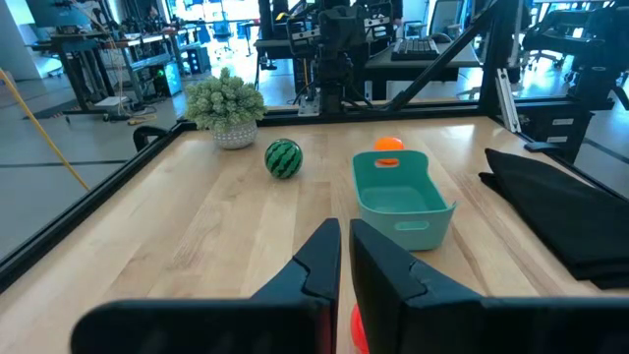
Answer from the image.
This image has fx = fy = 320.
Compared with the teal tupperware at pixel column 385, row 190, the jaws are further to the left in the image.
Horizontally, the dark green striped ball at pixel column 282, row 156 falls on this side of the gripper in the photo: left
